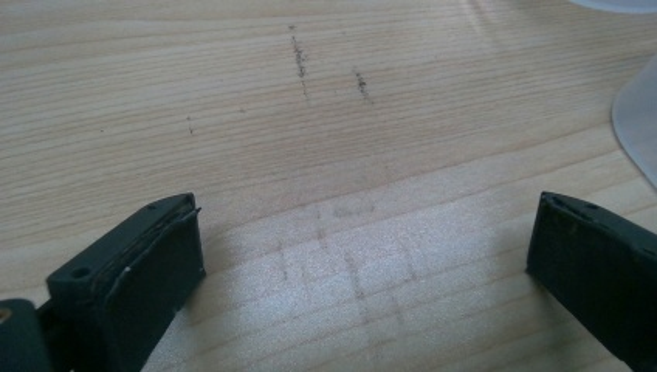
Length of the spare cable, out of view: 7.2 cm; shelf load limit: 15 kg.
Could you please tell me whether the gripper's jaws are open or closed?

Open

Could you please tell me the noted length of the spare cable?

7.2 cm

I'd like to know which is nearer the camera: the spot @ (639, 117) or the surface at (161, 250). Answer in JSON.

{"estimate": "surface at (161, 250)"}

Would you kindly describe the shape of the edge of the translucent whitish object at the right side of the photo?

Its visible edge is smoothly curved.

Do you think the surface at (104, 61) or the surface at (522, 267) is closer to the camera? Answer in JSON.

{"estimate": "surface at (522, 267)"}

Tell me the distance between the spot @ (639, 117) and the surface at (234, 214). Use cm. Answer in JSON.

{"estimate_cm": 14.3}

ok so the surface at (496, 115) and the surface at (481, 256), which one is further away from the camera in this shot
Answer in JSON.

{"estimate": "surface at (496, 115)"}

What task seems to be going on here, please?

Unclear; nothing is being gripped

